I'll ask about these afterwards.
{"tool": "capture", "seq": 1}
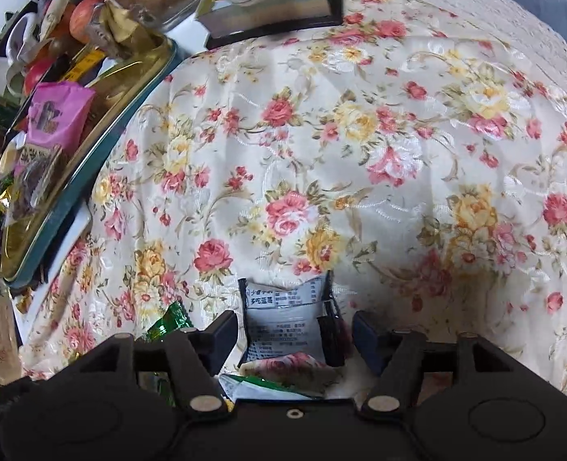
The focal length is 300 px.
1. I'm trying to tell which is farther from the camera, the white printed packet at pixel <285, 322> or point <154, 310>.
point <154, 310>
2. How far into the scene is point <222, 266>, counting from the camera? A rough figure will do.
188 millimetres
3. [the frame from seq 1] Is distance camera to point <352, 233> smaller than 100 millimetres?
nope
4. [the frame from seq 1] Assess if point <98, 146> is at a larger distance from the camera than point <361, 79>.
yep
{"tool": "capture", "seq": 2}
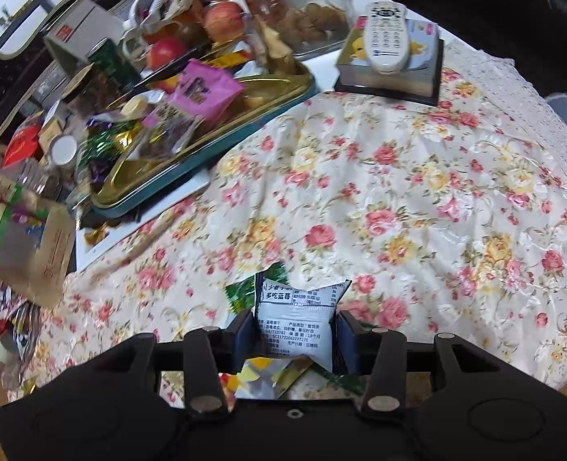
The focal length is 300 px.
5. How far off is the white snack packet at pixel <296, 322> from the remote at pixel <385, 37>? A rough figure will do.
305 millimetres
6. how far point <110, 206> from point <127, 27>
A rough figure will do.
510 millimetres
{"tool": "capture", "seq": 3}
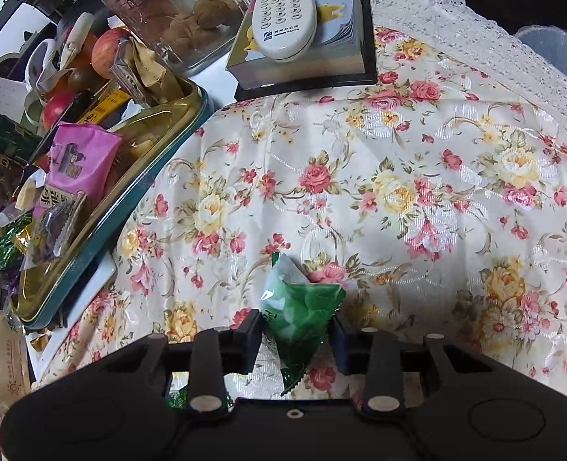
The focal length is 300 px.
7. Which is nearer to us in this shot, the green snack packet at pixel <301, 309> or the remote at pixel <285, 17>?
the green snack packet
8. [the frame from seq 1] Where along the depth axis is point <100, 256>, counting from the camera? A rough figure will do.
233 millimetres
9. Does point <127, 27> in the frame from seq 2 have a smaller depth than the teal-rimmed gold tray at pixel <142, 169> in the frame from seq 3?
nope
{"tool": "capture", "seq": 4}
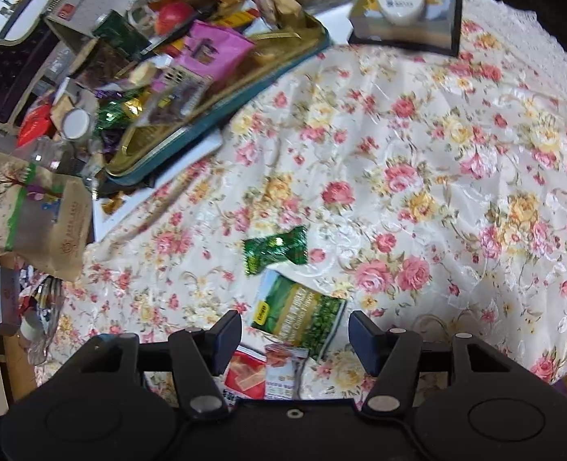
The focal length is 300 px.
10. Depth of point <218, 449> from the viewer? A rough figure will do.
43 millimetres
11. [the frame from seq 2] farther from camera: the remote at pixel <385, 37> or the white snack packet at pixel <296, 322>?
the remote
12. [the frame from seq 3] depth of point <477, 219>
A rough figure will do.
157 millimetres
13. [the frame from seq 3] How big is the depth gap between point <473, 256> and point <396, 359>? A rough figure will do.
80 millimetres
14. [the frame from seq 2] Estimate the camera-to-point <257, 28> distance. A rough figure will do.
313 millimetres
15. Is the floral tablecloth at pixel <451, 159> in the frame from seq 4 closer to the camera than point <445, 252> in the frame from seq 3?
nope
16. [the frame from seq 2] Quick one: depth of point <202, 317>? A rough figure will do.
276 millimetres
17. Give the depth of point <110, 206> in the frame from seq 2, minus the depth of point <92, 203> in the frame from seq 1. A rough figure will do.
69 millimetres
